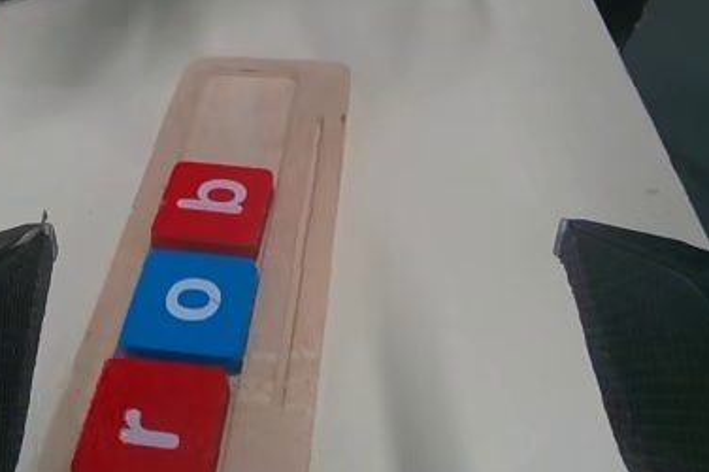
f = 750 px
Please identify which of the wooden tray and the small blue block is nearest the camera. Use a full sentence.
Between the wooden tray and the small blue block, the lens is nearest to the small blue block.

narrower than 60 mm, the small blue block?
Yes

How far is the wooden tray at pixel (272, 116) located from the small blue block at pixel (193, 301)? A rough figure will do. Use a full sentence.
The distance of the wooden tray at pixel (272, 116) from the small blue block at pixel (193, 301) is about 83 mm.

